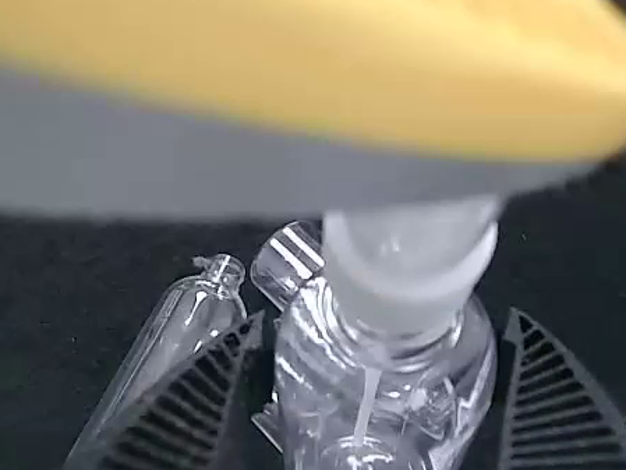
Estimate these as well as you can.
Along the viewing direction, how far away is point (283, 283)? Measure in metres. 0.284 metres
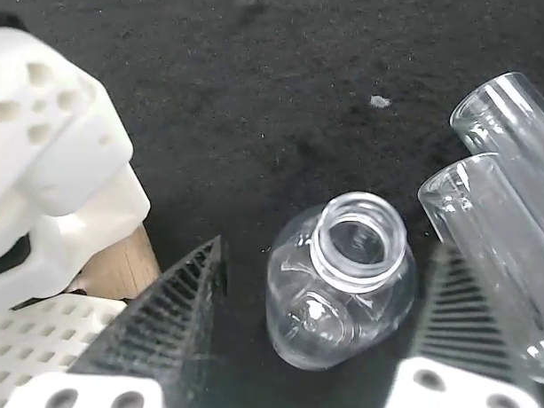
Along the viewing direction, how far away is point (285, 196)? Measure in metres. 0.217 metres
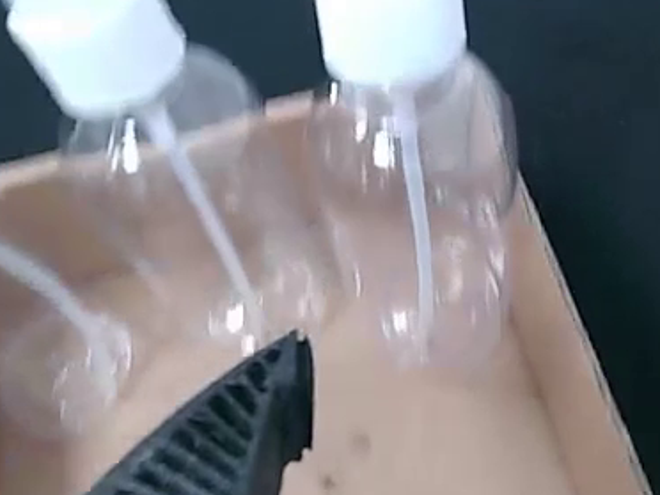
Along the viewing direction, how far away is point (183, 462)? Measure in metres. 0.102 metres
